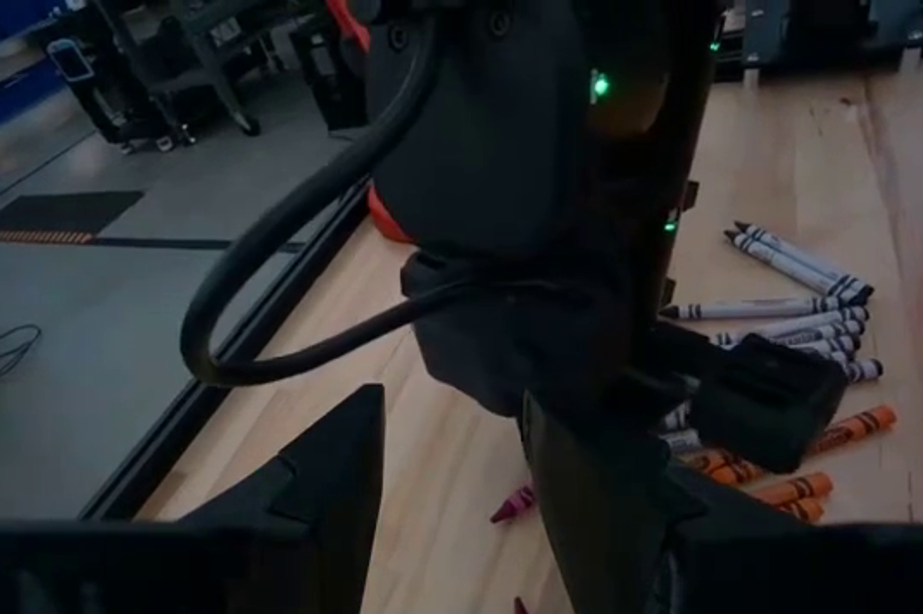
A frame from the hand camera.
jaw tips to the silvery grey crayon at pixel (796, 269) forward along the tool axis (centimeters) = 21
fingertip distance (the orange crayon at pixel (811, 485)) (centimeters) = 21
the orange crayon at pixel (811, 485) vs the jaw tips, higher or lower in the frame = lower
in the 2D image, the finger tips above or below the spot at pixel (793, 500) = above
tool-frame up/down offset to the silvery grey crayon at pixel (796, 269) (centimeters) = 3 down
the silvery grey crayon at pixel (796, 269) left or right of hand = right
